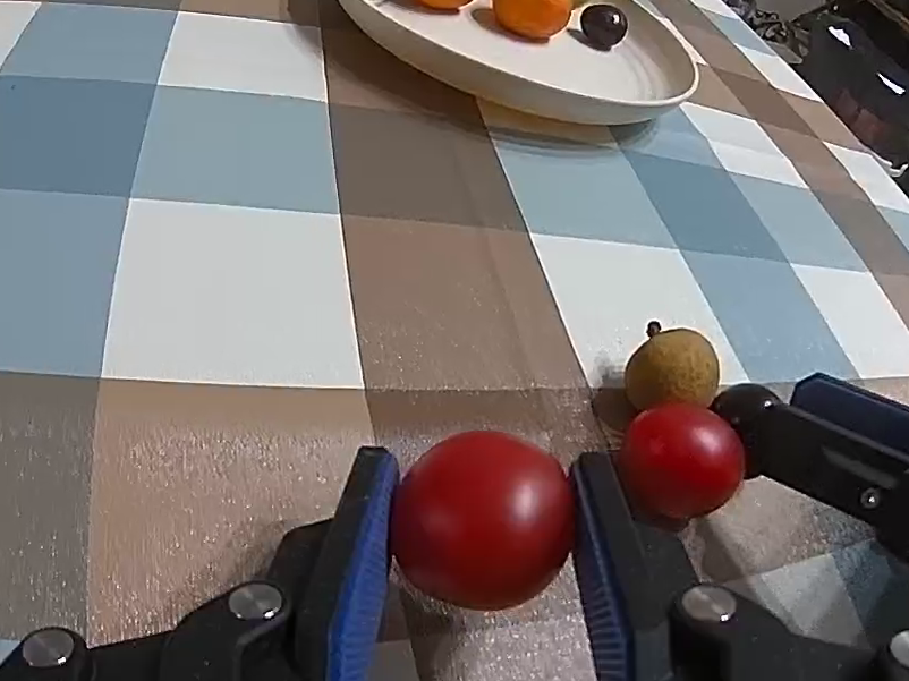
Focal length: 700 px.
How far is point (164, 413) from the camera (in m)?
0.149
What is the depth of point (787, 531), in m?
0.184
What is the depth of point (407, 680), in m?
0.126
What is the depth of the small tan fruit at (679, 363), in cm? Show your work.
Actual span ≈ 2.6 cm
Edge pixels: (625, 369), (718, 360)
Span in pixels = √((718 − 625)² + (369 − 360)²) = 93 px
Depth = focal length × actual span ÷ span in pixels = 700 × 2.6 ÷ 93 = 19.6 cm
